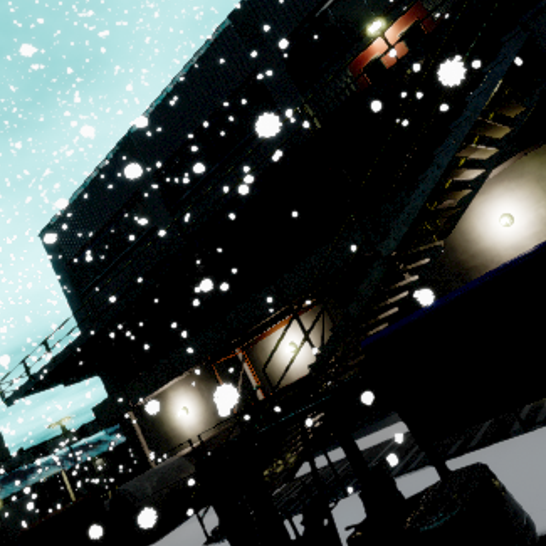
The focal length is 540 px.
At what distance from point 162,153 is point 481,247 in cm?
1395

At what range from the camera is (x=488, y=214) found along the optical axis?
15384 mm

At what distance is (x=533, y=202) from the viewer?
14586mm

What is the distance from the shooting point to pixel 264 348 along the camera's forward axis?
21302 mm

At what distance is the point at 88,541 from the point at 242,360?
8.59 m

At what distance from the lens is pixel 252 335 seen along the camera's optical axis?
1900 cm

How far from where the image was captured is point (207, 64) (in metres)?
20.9

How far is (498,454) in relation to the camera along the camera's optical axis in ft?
23.7

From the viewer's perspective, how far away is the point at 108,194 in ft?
84.1

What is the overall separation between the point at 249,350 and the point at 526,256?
15.4 meters

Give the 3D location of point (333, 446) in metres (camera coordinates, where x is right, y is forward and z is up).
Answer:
(1.89, 16.61, -5.16)

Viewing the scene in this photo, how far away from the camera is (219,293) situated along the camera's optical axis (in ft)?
73.2

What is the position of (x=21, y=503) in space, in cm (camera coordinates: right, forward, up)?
(-2061, 4759, -1875)

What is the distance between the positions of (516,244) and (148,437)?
19.1m

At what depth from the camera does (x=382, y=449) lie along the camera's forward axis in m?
12.4

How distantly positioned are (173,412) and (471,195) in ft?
60.1

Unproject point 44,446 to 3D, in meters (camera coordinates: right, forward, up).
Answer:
(-29.96, 75.57, -22.52)
